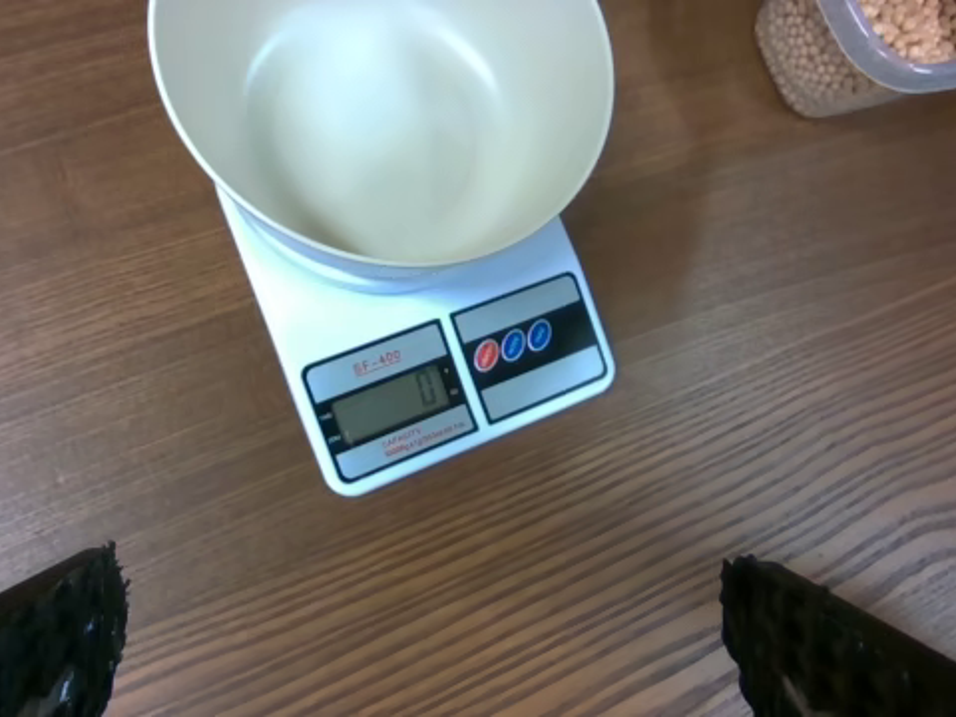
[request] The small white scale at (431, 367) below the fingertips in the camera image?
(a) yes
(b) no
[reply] b
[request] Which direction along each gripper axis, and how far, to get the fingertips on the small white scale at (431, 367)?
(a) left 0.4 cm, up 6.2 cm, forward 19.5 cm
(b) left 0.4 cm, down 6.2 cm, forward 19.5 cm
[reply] b
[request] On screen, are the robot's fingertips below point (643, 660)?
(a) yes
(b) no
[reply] b
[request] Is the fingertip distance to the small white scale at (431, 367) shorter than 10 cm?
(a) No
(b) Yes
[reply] a
